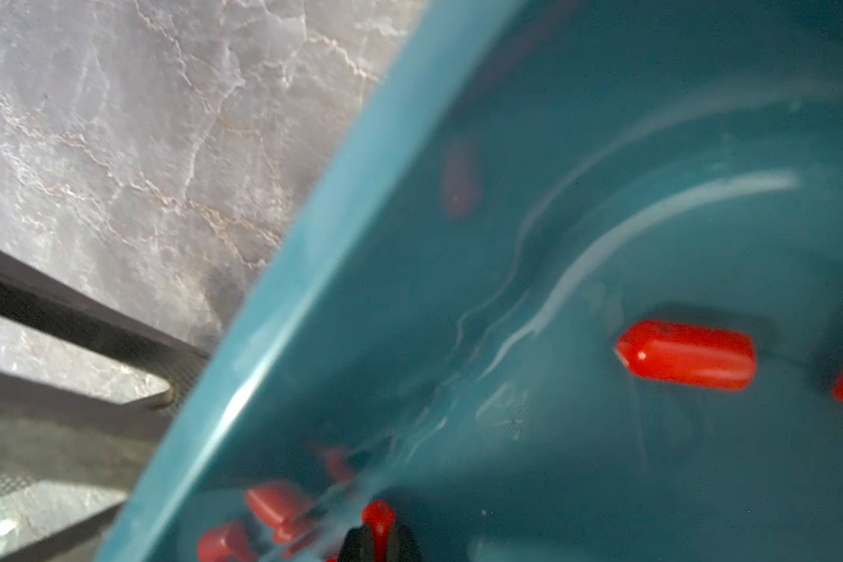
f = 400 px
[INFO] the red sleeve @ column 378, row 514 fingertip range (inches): 0.4
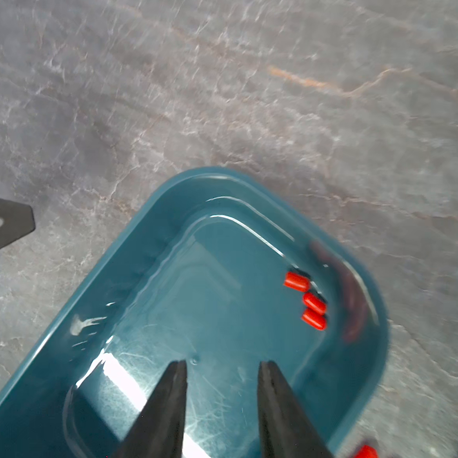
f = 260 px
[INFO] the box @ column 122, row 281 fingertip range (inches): 4.9
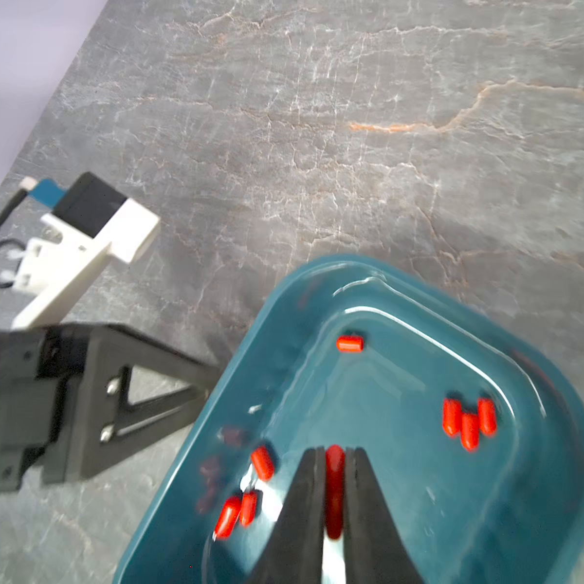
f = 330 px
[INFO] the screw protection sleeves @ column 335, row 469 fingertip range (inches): 0.4
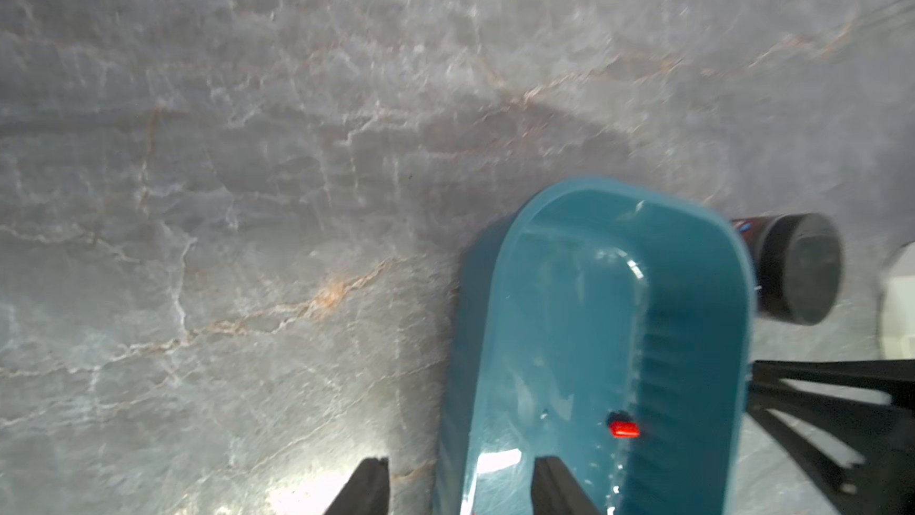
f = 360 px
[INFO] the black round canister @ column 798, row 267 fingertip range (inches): 10.2
